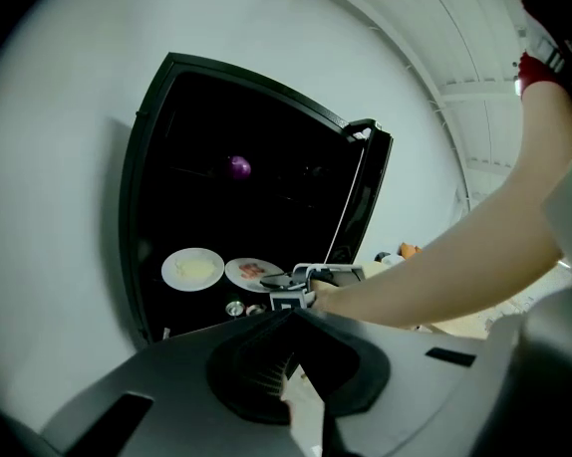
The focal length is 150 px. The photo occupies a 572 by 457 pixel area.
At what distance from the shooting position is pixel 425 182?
141.5cm

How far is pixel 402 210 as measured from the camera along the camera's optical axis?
4.444 ft

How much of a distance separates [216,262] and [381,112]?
1.511 meters

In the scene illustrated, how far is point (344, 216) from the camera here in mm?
274

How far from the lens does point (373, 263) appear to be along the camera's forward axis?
2.089 feet

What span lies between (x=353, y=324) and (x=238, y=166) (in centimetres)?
25.7

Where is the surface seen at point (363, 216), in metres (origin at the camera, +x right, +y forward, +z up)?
(0.139, 0.253, 0.023)

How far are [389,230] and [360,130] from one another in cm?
146.0

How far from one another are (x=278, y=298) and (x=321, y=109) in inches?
12.81

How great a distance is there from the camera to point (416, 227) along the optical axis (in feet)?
5.234

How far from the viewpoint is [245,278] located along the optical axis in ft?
1.065

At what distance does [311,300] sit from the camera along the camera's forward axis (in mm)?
189

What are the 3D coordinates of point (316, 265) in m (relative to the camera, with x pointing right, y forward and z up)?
(0.045, 0.216, -0.055)

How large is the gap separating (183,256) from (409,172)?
6.152 ft

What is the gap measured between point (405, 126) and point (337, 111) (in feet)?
2.833

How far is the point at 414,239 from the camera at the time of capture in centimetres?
166.7

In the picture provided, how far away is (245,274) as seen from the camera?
0.338 metres

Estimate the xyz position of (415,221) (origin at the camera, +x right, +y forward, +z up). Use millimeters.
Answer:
(1623, 1542, 104)
